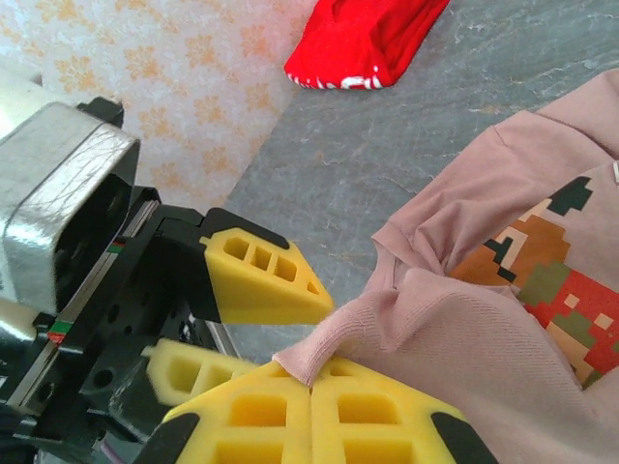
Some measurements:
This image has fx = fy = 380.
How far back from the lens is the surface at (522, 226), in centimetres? 26.1 centimetres.
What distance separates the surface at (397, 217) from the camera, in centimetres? 37.0 centimetres.
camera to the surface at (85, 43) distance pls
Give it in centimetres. 53.9 centimetres.
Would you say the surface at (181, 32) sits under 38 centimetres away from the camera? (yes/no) No.
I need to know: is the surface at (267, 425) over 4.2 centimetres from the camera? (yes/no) Yes.
